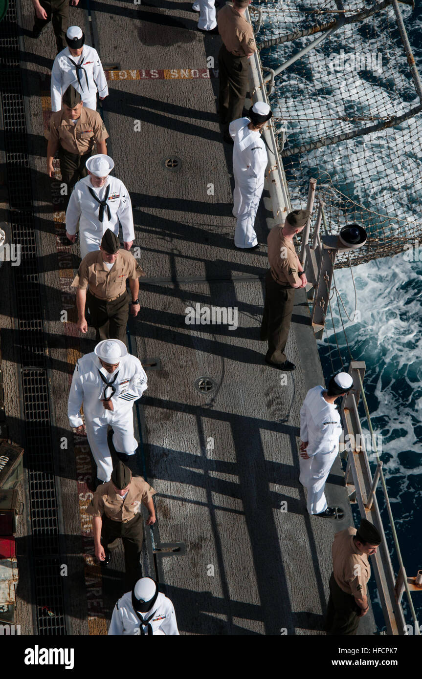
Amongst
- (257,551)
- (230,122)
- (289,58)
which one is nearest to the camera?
(257,551)

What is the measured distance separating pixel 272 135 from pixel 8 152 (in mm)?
4194

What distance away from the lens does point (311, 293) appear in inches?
521

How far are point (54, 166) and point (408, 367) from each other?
882 cm

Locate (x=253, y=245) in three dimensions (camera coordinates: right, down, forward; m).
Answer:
(0.63, -1.41, 13.43)

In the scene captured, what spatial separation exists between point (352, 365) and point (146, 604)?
4.07 meters

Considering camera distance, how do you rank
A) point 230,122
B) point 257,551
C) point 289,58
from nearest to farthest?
point 257,551
point 230,122
point 289,58

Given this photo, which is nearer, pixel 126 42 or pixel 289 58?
pixel 126 42

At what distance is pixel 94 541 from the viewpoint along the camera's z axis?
1024 cm

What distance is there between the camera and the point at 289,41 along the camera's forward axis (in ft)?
75.2

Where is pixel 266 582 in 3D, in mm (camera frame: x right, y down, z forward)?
(678, 2983, 10945)

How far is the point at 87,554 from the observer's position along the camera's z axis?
11.1 metres

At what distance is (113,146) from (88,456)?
530 centimetres

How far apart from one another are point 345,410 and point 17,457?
4.30m

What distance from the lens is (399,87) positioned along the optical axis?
23.6m

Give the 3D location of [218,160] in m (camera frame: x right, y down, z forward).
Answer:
(0.13, -2.88, 14.37)

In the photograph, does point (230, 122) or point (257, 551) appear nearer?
point (257, 551)

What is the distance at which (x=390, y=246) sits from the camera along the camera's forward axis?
613 inches

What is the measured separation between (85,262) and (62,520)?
327cm

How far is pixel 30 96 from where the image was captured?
48.6 ft

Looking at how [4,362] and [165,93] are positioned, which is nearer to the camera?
[4,362]

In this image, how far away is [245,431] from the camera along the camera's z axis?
39.2 ft

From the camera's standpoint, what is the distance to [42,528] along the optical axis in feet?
36.9
